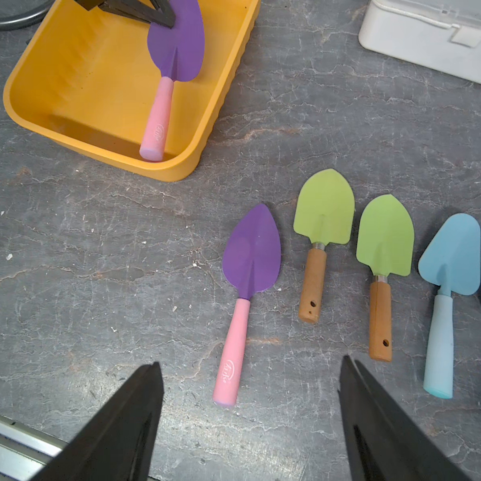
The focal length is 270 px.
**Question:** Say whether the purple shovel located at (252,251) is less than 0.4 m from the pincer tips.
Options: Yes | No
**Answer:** Yes

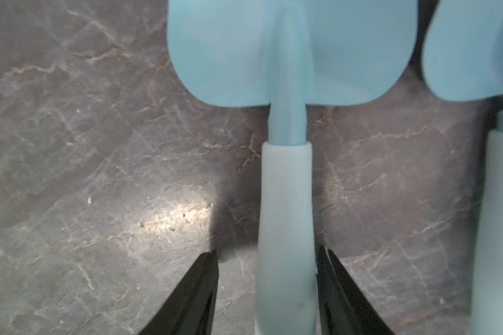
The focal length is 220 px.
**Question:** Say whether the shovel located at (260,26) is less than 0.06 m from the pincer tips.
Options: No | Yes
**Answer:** No

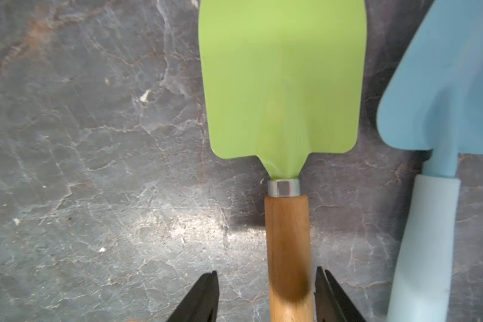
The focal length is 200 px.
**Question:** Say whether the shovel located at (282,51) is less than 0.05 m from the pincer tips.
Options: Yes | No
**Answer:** No

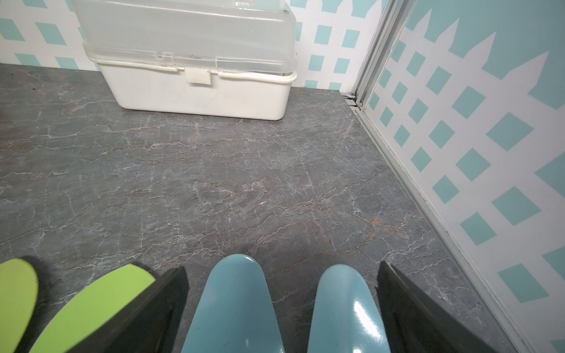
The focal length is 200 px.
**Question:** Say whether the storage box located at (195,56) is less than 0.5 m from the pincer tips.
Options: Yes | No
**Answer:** Yes

